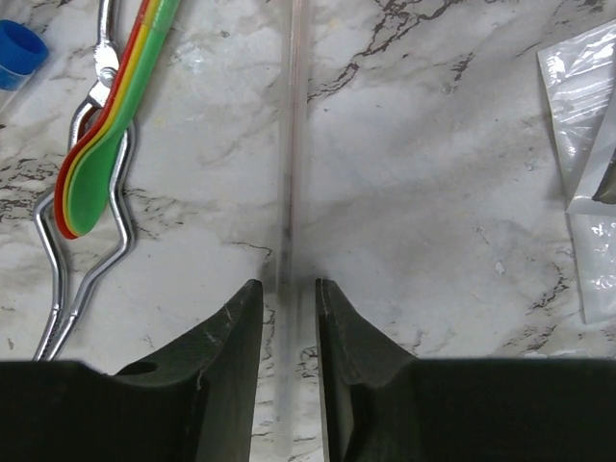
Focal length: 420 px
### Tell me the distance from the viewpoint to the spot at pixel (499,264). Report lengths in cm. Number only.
14.1

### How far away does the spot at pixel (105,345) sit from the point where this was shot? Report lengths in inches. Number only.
6.9

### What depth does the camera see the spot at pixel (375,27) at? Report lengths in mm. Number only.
115

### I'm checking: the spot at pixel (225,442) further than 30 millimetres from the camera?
Yep

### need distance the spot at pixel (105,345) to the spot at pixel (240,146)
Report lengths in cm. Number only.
10.7

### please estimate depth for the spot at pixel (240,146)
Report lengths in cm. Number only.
13.3

